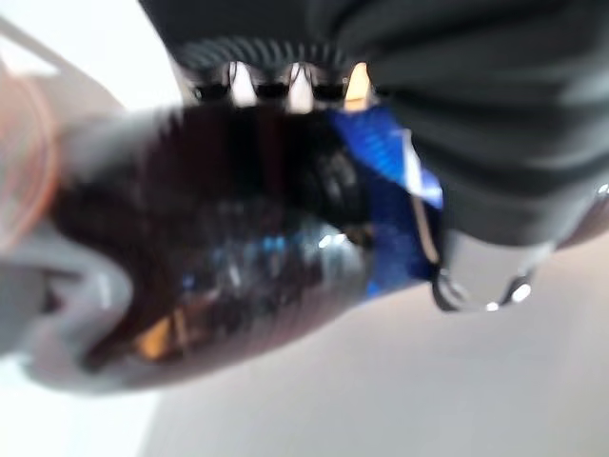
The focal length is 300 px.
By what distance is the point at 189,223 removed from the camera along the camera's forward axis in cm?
8.1

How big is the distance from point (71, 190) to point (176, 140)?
3.0 cm

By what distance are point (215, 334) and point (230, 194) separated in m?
0.040

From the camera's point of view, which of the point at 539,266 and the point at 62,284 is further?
the point at 539,266

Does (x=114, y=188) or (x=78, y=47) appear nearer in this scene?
(x=114, y=188)

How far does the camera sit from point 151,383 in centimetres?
8.8

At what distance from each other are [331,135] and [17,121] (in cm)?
10.5

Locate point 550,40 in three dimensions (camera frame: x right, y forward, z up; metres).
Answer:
(0.031, 0.038, 0.026)

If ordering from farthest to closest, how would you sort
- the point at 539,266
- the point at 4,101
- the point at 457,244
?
the point at 539,266
the point at 4,101
the point at 457,244

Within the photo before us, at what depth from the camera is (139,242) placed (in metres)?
0.078

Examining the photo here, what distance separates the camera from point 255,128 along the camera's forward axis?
85 mm

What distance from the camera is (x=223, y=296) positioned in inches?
3.23

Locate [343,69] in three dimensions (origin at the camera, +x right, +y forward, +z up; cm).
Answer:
(0.9, 8.7, 5.1)

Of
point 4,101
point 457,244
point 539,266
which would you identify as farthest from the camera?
point 539,266

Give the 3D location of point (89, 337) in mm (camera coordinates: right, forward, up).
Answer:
(-58, 79, -24)

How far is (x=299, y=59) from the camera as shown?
0.075 m

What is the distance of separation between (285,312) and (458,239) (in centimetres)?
5.1

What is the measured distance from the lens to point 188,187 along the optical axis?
8.2 cm

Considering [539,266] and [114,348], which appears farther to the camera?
[539,266]

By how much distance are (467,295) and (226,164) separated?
3.18 inches

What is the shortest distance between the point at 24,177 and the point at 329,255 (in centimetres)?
8.6

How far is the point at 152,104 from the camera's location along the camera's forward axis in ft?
0.296

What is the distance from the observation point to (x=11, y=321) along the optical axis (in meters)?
0.076
